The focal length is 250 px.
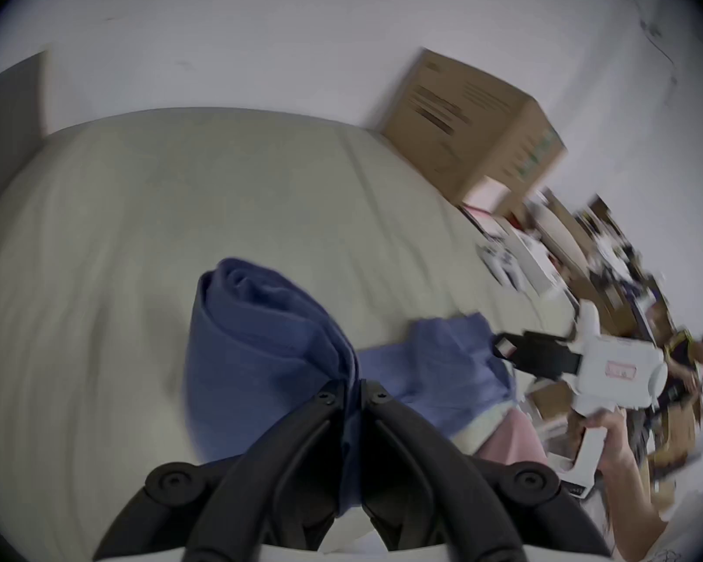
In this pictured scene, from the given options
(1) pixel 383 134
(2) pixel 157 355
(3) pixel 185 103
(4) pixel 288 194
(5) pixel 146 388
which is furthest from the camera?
(1) pixel 383 134

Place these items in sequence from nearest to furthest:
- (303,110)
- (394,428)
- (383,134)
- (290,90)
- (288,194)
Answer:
(394,428) → (288,194) → (290,90) → (303,110) → (383,134)

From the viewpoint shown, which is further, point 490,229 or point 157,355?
point 490,229

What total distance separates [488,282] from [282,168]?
23.40 inches

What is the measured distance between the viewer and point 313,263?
0.396 meters

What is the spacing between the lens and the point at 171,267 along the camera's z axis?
29.0 cm

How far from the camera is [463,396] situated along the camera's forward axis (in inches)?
12.26

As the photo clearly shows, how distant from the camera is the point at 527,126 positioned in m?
0.583

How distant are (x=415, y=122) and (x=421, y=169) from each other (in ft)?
0.744

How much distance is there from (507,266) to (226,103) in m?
1.133

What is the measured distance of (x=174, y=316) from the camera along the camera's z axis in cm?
25.6

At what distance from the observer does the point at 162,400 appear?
19.5 cm

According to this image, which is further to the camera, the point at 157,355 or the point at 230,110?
the point at 230,110

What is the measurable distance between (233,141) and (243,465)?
0.724 m

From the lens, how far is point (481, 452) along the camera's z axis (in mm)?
293

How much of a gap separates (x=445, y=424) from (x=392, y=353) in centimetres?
12.5

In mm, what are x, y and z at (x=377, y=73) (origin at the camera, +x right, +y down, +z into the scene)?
(114, -907, 829)

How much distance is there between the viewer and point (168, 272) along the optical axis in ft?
0.935

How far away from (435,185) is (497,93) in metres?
0.431

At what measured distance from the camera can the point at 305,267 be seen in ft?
1.263

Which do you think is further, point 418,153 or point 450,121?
point 418,153

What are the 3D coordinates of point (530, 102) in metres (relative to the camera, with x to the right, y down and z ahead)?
(0.555, -0.554, 0.498)

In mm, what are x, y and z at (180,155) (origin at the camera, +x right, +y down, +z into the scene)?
(-402, -294, 443)
